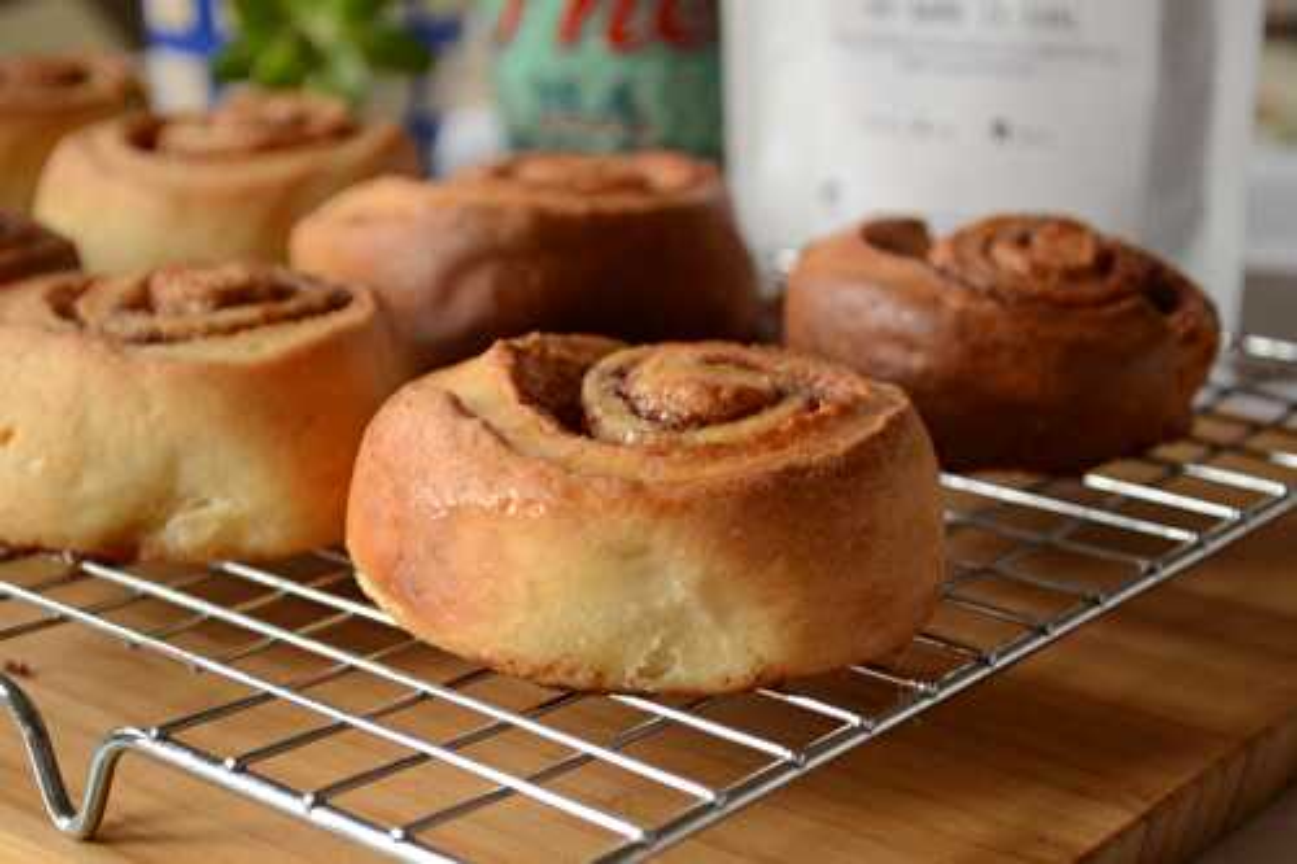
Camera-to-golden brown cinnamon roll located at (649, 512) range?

43.1 centimeters

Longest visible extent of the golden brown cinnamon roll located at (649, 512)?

8.3 centimeters

